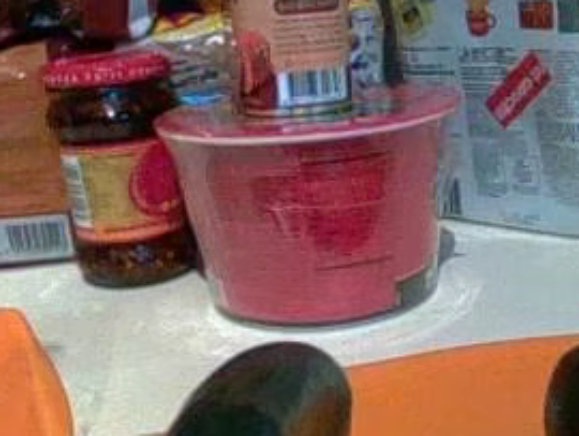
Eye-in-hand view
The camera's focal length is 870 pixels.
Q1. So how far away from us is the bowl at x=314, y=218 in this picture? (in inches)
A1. The depth is 13.7 in.

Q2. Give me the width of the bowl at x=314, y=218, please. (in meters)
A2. About 0.103 m across.

